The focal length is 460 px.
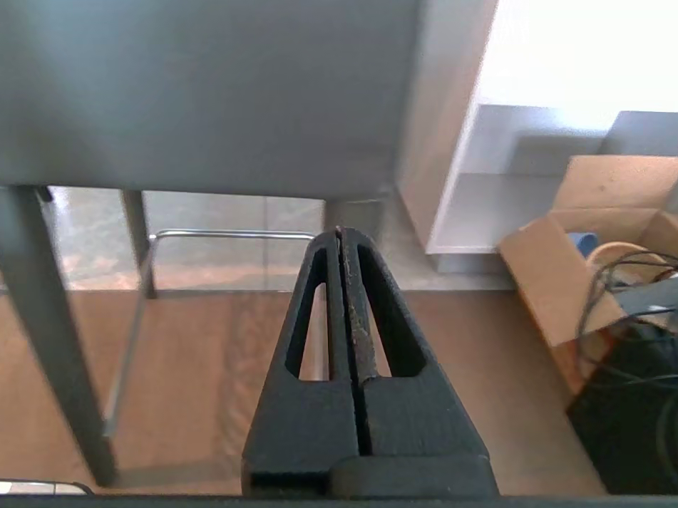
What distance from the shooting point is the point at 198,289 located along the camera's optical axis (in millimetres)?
1019

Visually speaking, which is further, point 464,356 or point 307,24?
point 464,356

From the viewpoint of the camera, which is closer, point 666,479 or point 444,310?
point 666,479

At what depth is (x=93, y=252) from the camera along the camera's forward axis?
1.07 m

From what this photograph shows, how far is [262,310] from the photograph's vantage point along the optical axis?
3.251 ft

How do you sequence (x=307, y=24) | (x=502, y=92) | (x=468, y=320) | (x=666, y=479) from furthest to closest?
(x=468, y=320), (x=502, y=92), (x=666, y=479), (x=307, y=24)

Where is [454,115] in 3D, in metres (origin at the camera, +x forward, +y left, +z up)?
(0.902, -0.222, 0.267)

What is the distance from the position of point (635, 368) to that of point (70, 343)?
792 mm

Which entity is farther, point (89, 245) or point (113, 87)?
point (89, 245)

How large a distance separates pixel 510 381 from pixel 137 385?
72.1 centimetres

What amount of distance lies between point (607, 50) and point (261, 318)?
0.81 metres

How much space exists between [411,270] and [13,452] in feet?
2.89

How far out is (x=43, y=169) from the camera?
1.149 feet

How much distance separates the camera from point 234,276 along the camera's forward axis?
3.486 feet

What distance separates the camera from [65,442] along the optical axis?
0.72m

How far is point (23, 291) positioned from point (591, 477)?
888 millimetres

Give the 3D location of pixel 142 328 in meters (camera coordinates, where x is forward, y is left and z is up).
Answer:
(0.923, 0.408, -0.155)

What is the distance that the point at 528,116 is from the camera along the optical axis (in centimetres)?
123.3

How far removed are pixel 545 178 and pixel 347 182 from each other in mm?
1100

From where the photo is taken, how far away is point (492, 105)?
1.20 m

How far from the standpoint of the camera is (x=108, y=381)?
818mm

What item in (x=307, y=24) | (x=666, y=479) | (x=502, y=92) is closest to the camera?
(x=307, y=24)

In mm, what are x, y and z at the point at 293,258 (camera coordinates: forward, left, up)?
(1132, 113, -11)
